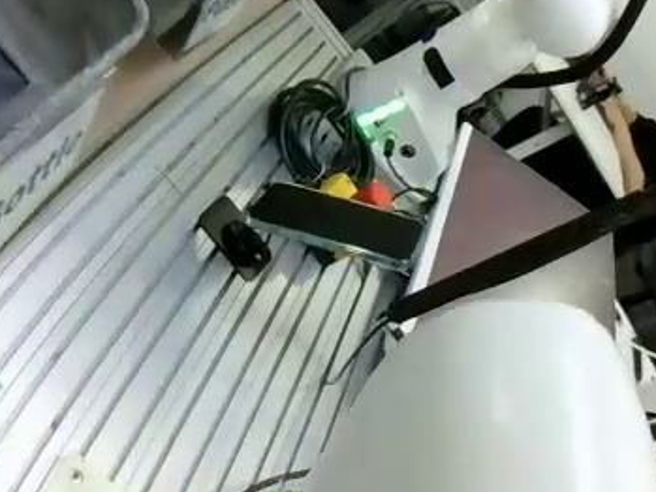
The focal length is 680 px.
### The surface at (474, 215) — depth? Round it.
Approx. 101 cm.

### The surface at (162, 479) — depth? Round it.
Approx. 52 cm.

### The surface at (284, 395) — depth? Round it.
Approx. 67 cm.

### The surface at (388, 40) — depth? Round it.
Approx. 215 cm.

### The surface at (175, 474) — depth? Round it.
Approx. 53 cm.

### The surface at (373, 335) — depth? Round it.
Approx. 82 cm.

